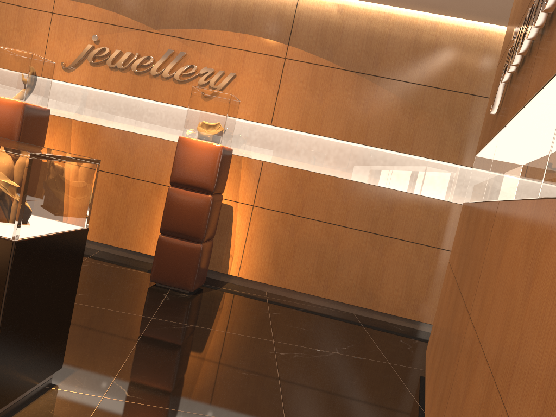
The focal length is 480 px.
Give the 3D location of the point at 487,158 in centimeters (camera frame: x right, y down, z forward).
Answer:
(132, -32, 304)

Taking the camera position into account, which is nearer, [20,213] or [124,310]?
[20,213]

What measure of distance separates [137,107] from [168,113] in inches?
14.4

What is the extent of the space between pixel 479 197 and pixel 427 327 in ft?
9.14

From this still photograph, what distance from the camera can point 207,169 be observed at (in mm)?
4623

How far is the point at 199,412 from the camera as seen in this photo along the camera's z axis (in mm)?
2618

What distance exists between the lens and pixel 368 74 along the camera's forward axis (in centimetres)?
520

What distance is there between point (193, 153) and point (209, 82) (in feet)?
3.88

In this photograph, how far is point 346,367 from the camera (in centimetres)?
374

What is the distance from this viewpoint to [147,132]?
5527mm

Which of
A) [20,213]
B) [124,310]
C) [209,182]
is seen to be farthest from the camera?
[209,182]

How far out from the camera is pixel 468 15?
191 inches

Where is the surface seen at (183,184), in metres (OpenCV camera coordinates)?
(-0.91, -0.23, 4.67)

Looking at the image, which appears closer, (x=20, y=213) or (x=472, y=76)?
(x=20, y=213)

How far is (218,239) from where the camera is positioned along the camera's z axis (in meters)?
5.49

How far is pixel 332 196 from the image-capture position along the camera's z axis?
5.31 m

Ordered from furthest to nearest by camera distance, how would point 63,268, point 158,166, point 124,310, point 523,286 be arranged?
point 158,166, point 124,310, point 63,268, point 523,286

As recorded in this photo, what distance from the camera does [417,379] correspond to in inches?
151

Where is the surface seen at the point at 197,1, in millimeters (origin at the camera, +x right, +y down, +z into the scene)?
(-895, -2308, 5380)

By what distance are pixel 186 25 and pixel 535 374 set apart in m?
5.27

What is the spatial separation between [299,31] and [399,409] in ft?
12.8

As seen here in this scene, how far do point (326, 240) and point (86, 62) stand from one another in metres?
3.44
